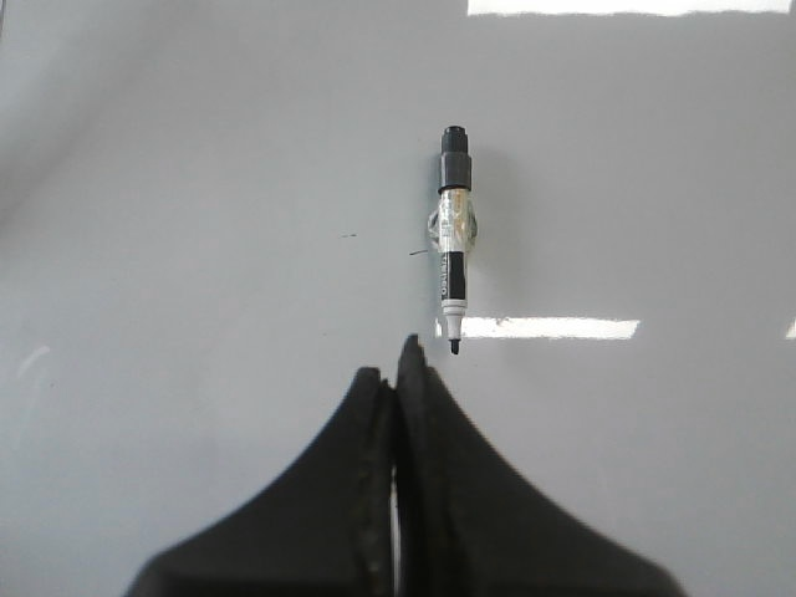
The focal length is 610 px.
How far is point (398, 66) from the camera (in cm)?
39.7
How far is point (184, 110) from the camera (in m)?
0.393
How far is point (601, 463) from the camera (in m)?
0.353
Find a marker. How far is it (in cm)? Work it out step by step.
Location: (453, 236)
Edges: (452, 126), (452, 353)
Apparent size = 353 - 126 = 227 px
Actual size ≈ 13.3 cm
Depth = focal length · actual size / apparent size = 610 · 13.3 / 227 = 35.7 cm
